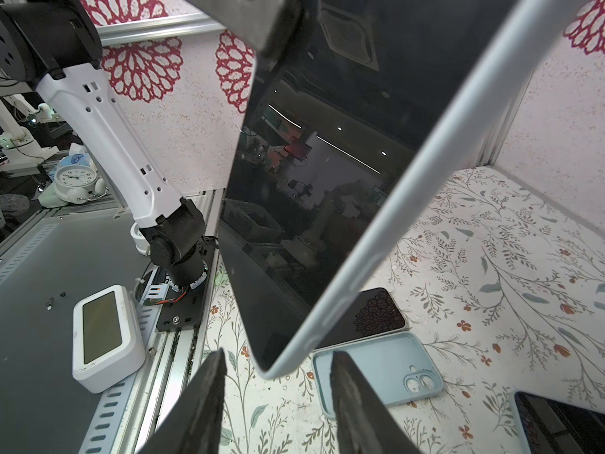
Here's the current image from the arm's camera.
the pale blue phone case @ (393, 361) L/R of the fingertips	Right
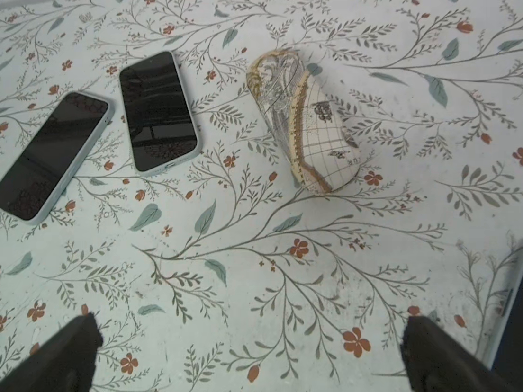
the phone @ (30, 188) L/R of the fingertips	Left
